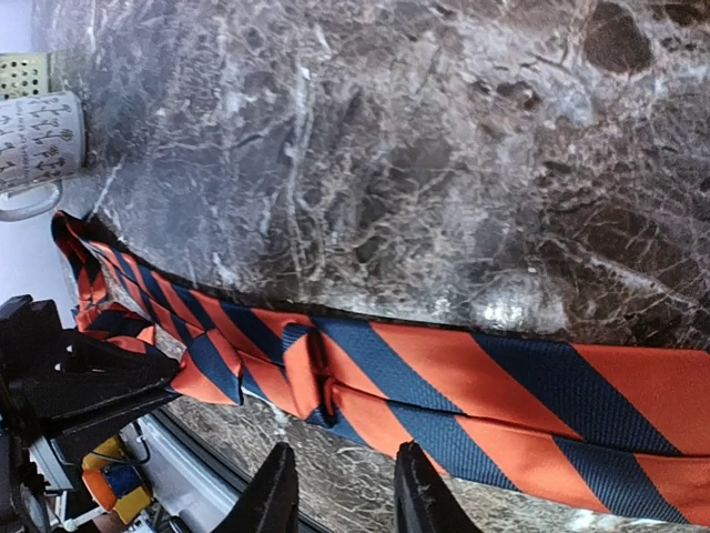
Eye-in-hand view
Up or down from the gripper's aim in the wrist cam: how far to the white patterned mug located at (33,144)?
up 7.9 cm
Sideways, where's the white patterned mug located at (33,144) compared to the fingertips?
left 26.5 cm
Would moving the gripper 30 cm in its pointing direction leave it still before the white patterned mug located at (33,144)? Reply YES or NO.
NO
